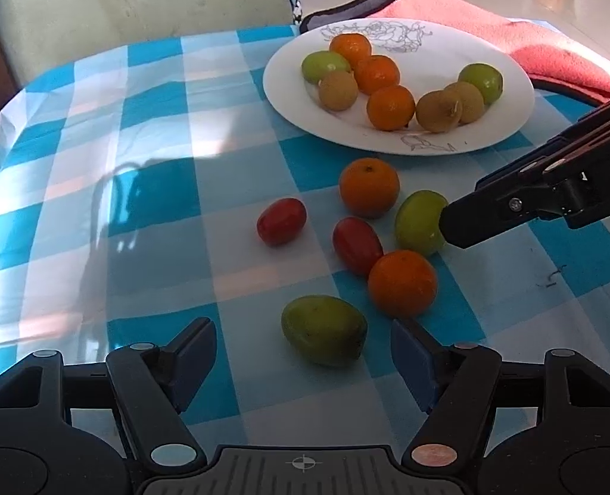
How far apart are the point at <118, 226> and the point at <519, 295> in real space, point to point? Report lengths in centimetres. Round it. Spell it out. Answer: twenty-two centimetres
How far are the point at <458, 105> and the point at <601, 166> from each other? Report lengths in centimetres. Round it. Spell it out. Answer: seventeen centimetres
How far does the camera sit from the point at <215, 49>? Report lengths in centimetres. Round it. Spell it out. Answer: thirty-nine centimetres
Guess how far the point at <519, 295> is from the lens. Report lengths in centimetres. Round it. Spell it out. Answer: twenty centimetres
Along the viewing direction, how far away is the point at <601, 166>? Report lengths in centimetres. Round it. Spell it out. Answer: ten centimetres
